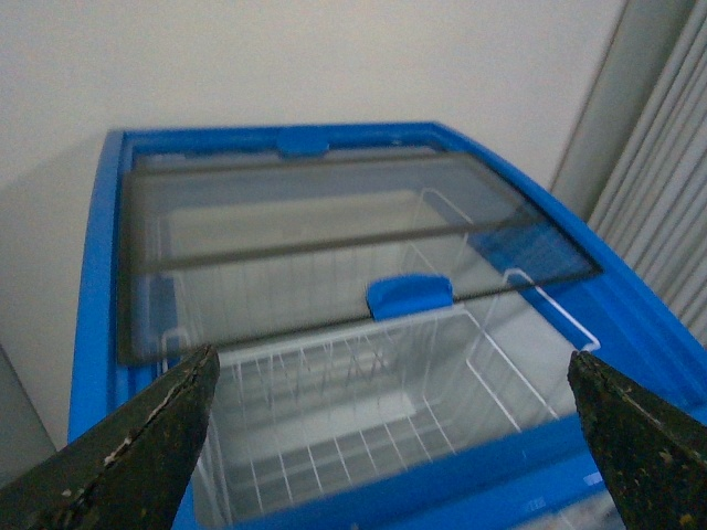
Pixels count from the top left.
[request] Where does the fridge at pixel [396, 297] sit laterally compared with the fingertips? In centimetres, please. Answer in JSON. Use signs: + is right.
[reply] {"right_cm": 2.9}
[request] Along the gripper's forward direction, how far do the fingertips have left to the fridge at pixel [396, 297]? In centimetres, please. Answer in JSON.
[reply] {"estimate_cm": 24.5}
